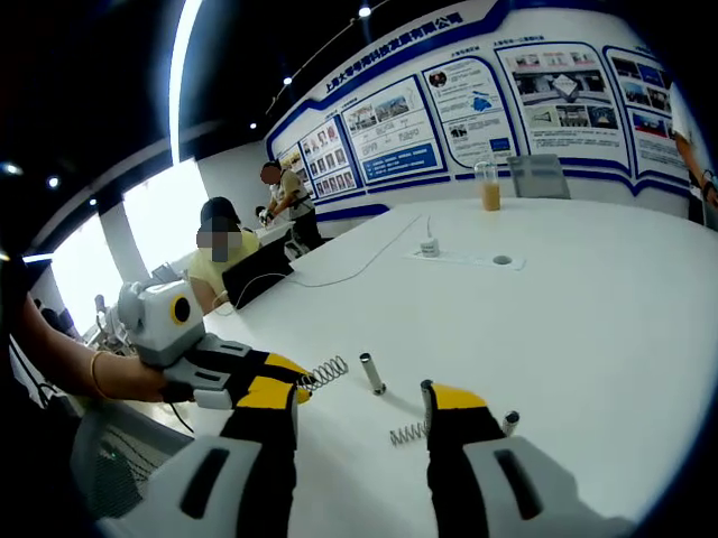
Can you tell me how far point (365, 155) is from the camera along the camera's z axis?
2.659 m

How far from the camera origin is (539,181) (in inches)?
46.43

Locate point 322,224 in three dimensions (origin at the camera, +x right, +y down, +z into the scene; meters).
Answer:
(-0.746, -0.960, 4.195)

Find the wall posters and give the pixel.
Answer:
(561, 91)

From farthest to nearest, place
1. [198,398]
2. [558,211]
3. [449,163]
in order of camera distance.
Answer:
[449,163] → [558,211] → [198,398]

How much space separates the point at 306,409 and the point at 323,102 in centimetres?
348.6

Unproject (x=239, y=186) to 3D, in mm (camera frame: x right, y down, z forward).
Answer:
(-2487, -1824, 4029)

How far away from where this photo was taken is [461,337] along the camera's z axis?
0.922ft

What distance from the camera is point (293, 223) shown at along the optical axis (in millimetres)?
2325

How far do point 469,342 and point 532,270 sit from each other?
21.2 cm

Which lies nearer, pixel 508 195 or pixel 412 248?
pixel 412 248

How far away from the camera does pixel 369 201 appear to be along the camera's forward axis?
10.031 ft

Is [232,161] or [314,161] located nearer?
[314,161]

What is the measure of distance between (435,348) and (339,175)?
10.893 feet

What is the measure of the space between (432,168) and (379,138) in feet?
2.426

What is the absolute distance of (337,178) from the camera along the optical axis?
3246 mm

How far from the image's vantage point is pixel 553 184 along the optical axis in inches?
44.04

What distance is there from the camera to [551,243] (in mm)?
402
